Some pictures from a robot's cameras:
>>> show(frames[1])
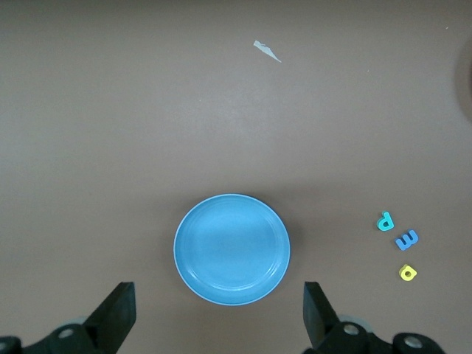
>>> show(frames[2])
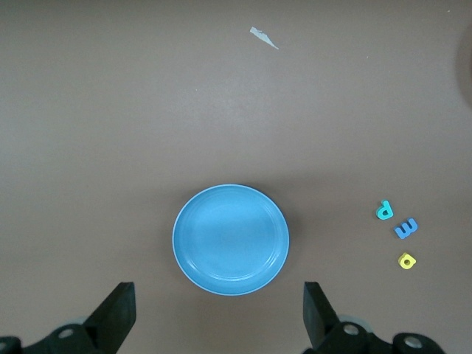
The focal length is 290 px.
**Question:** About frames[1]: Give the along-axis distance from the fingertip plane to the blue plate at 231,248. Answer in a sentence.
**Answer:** Along the tool axis, the blue plate at 231,248 sits beyond the tool tip by 33.1 cm.

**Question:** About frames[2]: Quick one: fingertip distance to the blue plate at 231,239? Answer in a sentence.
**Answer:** The Euclidean distance from the gripper fingertips to the blue plate at 231,239 is 33.9 cm.

